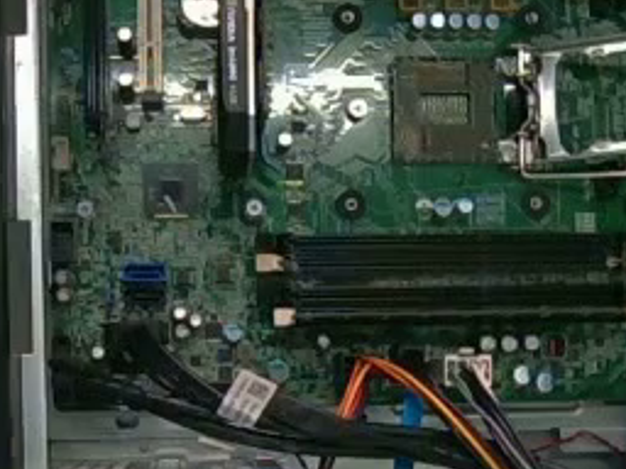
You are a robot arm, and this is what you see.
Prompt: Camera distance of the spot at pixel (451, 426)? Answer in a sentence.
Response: The spot at pixel (451, 426) appears at a camera distance of 34.2 cm.

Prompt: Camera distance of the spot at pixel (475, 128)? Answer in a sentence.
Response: The spot at pixel (475, 128) appears at a camera distance of 40.6 cm.

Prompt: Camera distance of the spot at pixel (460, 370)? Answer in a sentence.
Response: The spot at pixel (460, 370) appears at a camera distance of 36.9 cm.

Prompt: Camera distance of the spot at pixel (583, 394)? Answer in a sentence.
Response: The spot at pixel (583, 394) appears at a camera distance of 39.9 cm.

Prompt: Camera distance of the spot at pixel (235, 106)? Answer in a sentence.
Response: The spot at pixel (235, 106) appears at a camera distance of 32.6 cm.

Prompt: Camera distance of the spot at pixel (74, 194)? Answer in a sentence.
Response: The spot at pixel (74, 194) appears at a camera distance of 38.5 cm.

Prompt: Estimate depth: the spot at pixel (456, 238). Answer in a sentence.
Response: The estimated depth of the spot at pixel (456, 238) from the camera is 39.4 cm.

